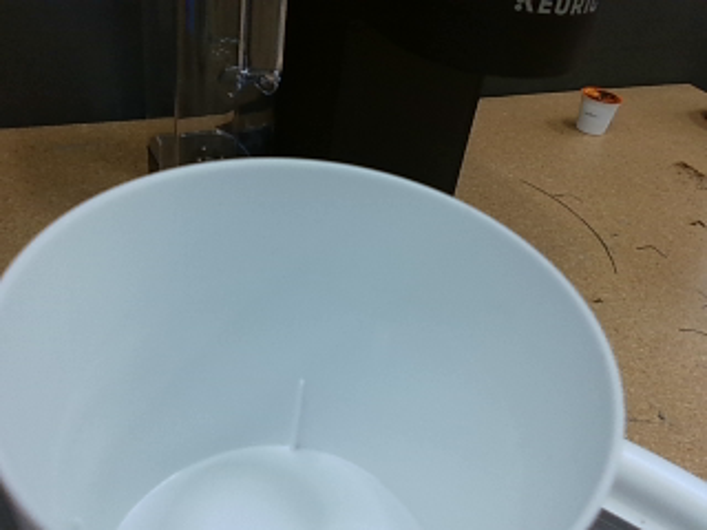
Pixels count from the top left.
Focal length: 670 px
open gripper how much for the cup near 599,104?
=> It measures about 0.036 meters.
